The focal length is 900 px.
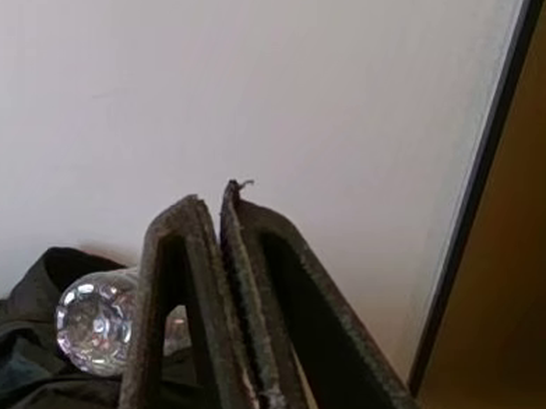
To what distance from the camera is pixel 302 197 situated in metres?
0.791

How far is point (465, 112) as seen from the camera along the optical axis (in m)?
0.760

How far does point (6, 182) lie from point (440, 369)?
1.773 feet

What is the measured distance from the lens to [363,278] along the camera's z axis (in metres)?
0.871

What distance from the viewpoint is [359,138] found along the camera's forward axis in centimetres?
76.0

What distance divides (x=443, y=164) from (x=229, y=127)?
18.6cm

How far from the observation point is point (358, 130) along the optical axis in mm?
756

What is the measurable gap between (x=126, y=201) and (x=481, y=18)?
31.1 cm

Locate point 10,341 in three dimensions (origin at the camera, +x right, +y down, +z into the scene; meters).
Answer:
(-0.212, 0.110, 0.700)

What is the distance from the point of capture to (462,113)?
2.490 feet

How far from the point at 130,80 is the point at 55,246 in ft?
0.616

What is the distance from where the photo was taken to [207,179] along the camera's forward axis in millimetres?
747

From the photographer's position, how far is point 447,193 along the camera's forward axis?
2.681 feet

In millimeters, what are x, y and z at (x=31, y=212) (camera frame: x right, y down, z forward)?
(-210, 7, 763)

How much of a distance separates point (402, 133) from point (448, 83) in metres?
0.053

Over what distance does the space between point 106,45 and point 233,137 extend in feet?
0.439

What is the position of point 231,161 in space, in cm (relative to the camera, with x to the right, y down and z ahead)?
(-3.7, -3.5, 75.3)

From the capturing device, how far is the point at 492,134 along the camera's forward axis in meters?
0.773
